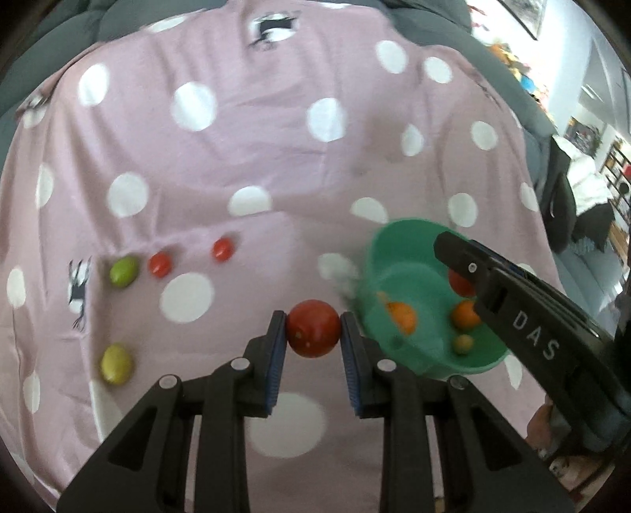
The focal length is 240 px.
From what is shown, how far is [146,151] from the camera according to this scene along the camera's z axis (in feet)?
0.855

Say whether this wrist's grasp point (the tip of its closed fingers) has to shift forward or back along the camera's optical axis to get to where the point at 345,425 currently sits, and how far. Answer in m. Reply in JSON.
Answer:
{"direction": "forward", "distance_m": 0.047}

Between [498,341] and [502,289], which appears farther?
[498,341]

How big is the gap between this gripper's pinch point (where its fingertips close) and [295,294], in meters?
0.147

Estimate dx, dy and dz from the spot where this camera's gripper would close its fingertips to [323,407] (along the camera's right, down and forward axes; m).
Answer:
(0.007, 0.102, 0.062)

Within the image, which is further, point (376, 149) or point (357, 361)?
point (376, 149)

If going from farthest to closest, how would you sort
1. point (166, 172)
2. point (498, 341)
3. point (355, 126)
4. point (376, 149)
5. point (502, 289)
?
point (376, 149), point (355, 126), point (166, 172), point (498, 341), point (502, 289)

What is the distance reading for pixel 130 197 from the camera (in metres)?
0.264

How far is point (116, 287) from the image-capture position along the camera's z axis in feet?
0.777

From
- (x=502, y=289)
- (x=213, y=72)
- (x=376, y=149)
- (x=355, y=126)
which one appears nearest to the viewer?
(x=502, y=289)

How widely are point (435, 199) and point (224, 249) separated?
0.392 meters

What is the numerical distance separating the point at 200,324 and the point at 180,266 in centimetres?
9.2

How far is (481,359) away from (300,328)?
0.231 m

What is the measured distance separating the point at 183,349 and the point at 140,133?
0.969 feet

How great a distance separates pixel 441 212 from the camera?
1.382 ft

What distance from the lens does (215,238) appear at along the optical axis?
0.301 meters

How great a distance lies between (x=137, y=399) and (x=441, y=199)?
0.562 metres

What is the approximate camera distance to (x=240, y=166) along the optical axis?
331 millimetres

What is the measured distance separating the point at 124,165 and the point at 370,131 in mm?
402

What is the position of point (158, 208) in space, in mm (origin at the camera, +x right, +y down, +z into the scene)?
(-223, -70, 286)

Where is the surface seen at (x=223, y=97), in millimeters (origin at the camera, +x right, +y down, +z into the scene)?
(-125, -216, 256)

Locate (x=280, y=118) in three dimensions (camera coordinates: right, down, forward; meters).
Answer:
(-0.051, -0.200, 0.302)

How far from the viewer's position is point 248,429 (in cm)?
17.1

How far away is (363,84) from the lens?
1.001 ft

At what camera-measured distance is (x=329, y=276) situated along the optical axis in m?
0.265

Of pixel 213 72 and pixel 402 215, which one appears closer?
pixel 213 72

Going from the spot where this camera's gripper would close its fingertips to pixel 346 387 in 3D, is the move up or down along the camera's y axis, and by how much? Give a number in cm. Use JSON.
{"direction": "down", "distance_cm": 8.9}
